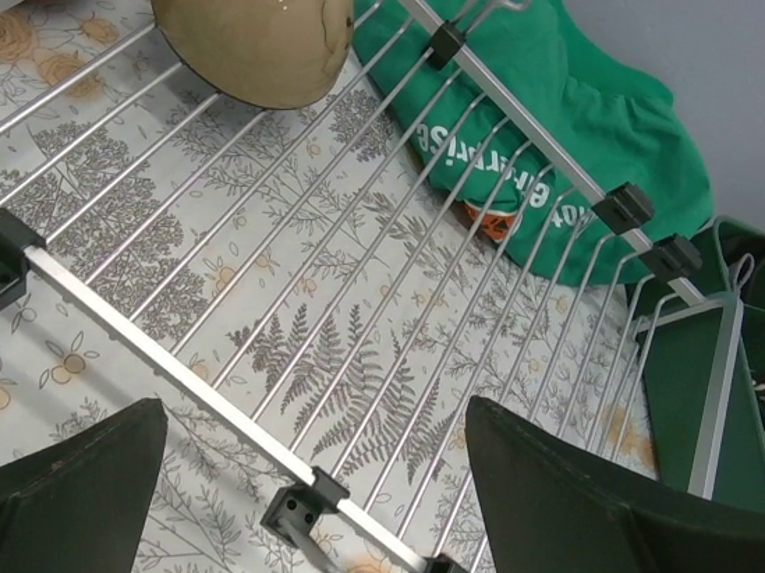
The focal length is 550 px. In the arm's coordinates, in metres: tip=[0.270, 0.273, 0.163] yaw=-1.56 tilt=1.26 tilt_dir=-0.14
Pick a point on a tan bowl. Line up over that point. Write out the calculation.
Tan bowl: at (273, 55)
Going straight down, the gripper lands at: (188, 470)
Error right in the picture ≈ 0.004 m
Error up in the picture ≈ 0.191 m
Picture right, in the arm's axes = (cos(yaw), sin(yaw)) = (cos(-1.56), sin(-1.56)) = (0.011, -1.000)
Picture up, in the arm's axes = (-sin(yaw), cos(yaw)) = (1.000, 0.011)
Move = error right × picture right + error up × picture up = 0.004 × (0.011, -1.000) + 0.191 × (1.000, 0.011) = (0.191, -0.002) m
Target = tip + move = (0.270, 0.273) + (0.191, -0.002) = (0.461, 0.271) m
Length of the move = √(0.191² + (-0.002)²) = 0.191 m
Already lined up (within 0.02 m)? 0.191 ≥ 0.02, so no
